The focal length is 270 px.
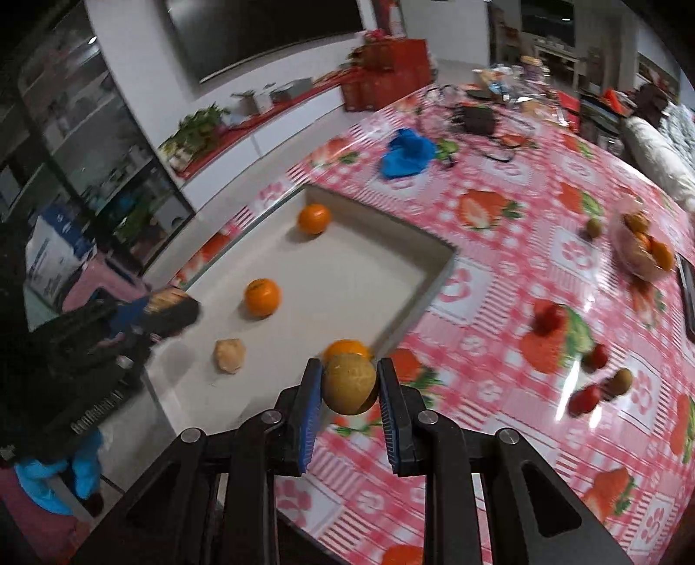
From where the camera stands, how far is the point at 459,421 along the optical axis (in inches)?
6.80

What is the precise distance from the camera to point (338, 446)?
18.0 centimetres

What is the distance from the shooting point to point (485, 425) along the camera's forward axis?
166mm

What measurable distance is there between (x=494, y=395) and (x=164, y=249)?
5.322 ft

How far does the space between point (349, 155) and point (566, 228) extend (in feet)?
1.090

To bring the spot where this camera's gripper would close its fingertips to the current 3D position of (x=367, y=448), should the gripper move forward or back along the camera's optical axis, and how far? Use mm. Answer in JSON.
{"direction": "forward", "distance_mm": 47}

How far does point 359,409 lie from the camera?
4.03 inches

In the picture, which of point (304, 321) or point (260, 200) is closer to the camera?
point (304, 321)

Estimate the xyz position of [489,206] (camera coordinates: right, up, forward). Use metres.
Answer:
(0.169, 0.110, 0.280)

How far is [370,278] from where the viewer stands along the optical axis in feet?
0.829

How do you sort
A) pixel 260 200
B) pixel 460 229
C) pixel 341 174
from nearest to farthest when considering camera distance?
pixel 460 229
pixel 260 200
pixel 341 174

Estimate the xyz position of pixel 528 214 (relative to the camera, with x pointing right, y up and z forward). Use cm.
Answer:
(21.8, 10.1, 26.3)

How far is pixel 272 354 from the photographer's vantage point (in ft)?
0.745

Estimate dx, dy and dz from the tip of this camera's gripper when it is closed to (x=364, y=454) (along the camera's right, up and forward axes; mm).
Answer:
(9, -79, 45)

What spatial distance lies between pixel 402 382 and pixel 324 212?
0.618 ft

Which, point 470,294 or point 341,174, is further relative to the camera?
point 341,174

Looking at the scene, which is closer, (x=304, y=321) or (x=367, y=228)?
(x=304, y=321)

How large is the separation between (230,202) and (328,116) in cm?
114.5

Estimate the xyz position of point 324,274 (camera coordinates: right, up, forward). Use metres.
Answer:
(-0.025, 0.022, 0.265)

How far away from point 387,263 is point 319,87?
2089mm

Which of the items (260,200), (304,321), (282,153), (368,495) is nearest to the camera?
(368,495)

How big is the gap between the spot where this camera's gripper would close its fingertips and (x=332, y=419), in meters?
0.085

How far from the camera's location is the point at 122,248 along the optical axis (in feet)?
3.346

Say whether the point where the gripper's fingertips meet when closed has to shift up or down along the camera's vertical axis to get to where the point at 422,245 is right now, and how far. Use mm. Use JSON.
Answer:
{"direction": "up", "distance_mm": 85}

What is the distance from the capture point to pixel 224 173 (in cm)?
134.2

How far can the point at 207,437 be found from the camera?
0.220ft

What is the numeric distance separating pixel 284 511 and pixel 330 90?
2.309 meters
